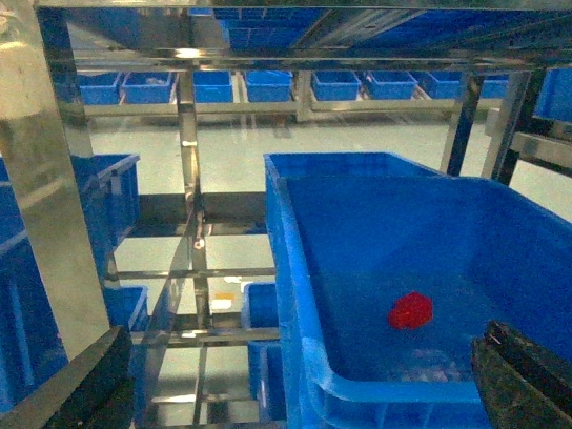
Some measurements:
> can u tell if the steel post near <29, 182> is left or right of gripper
I'd say left.
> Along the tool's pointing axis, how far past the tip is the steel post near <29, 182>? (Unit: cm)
Approx. 15.0 cm.
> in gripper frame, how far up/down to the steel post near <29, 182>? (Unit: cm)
It's 2.6 cm down.
